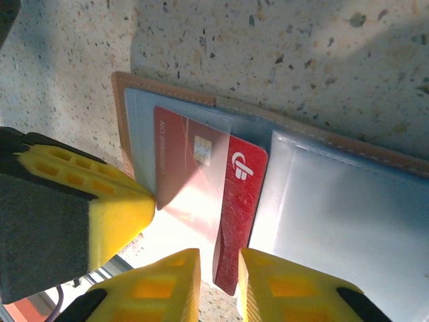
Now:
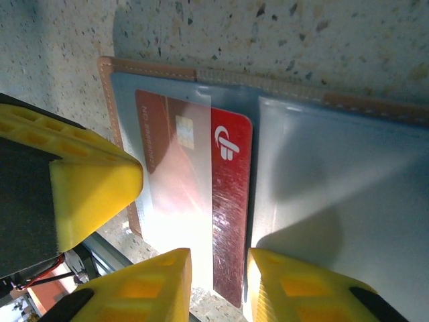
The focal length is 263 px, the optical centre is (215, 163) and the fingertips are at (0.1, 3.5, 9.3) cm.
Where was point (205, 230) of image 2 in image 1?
[211, 235]
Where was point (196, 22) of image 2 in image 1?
[218, 57]
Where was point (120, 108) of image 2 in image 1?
[133, 118]
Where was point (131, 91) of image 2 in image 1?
[149, 107]
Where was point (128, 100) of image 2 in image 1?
[144, 113]
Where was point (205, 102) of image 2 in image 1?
[225, 130]
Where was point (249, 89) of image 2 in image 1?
[263, 121]
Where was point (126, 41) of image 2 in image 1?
[143, 60]
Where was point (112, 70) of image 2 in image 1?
[129, 86]
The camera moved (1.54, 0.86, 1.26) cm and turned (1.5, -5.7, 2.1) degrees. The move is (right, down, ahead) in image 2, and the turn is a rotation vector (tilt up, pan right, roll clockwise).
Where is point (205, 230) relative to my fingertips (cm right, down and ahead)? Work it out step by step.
In image 1: (211, 235)
Lens distortion: small
With the camera's turn undone = (211, 235) rotated by (-1.5, 5.7, -2.1) degrees = (240, 242)
Parallax in x = 240 - 205 = 35 px
Pixels from centre = 240 - 215 = 25 px
Depth = (focal length * move right - pixels from centre * move ahead) / parallax = (263 * 1.54 - 25 * 1.26) / 35 = (405.02 - 31.5) / 35 = 373.52 / 35 = 10.7 cm
Right of the camera = (x - centre x) * depth / focal length = (205 - 215) * 10.7 / 263 = -0.4 cm
Down from the camera = (y - centre y) * depth / focal length = (230 - 163) * 10.7 / 263 = 2.7 cm
Offset = (right, down, depth) - fingertips = (-0.4, 2.7, 10.7) - (0.1, 3.5, 9.3) = (-0.5, -0.8, 1.4) cm
Between the fingers? no
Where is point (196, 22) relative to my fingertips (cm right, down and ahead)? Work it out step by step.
In image 1: (218, 57)
Lens distortion: small
With the camera's turn undone = (218, 57) rotated by (-1.5, 5.7, -2.1) degrees = (240, 64)
Parallax in x = 240 - 196 = 44 px
Pixels from centre = 240 - 215 = 25 px
Depth = (focal length * move right - pixels from centre * move ahead) / parallax = (263 * 1.54 - 25 * 1.26) / 44 = (405.02 - 31.5) / 44 = 373.52 / 44 = 8.5 cm
Right of the camera = (x - centre x) * depth / focal length = (196 - 215) * 8.5 / 263 = -0.6 cm
Down from the camera = (y - centre y) * depth / focal length = (22 - 163) * 8.5 / 263 = -4.6 cm
Offset = (right, down, depth) - fingertips = (-0.6, -4.6, 8.5) - (0.1, 3.5, 9.3) = (-0.7, -8.1, -0.8) cm
Between the fingers? no
